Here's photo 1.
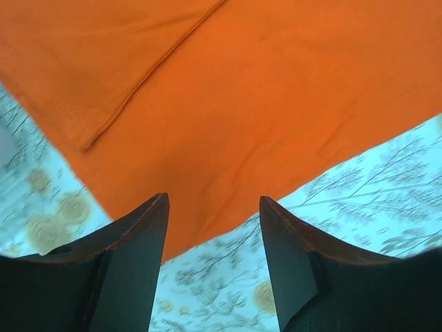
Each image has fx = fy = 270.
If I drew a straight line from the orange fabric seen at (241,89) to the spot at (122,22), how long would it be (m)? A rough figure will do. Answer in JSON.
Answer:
{"value_m": 0.10}
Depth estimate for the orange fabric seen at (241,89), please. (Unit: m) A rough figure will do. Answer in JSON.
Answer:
{"value_m": 0.20}
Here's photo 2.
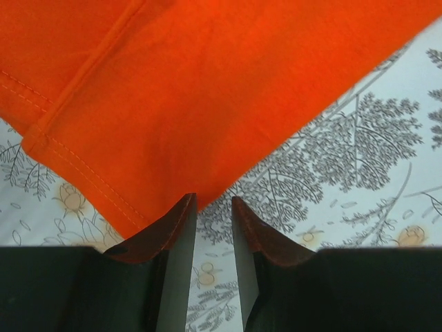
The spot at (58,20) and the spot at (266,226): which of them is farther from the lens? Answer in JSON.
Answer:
{"value": "spot at (58,20)"}
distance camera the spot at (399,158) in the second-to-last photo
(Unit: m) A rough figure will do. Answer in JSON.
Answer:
{"value_m": 0.21}
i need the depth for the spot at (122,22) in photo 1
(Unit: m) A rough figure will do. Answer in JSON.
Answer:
{"value_m": 0.19}
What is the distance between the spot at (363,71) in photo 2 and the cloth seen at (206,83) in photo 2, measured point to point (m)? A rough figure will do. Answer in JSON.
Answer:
{"value_m": 0.08}
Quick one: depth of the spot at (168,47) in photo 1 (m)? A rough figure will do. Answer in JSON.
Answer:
{"value_m": 0.20}
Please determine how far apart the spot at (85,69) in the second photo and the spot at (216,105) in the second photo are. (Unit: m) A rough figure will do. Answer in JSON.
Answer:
{"value_m": 0.07}
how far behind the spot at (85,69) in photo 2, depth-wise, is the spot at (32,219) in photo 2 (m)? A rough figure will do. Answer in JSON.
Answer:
{"value_m": 0.04}
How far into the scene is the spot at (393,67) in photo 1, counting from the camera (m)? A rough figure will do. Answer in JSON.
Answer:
{"value_m": 0.19}
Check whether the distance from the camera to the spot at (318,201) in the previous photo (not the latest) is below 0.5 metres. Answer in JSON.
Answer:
{"value": true}
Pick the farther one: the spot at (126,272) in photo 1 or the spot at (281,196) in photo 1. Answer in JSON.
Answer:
{"value": "spot at (281,196) in photo 1"}
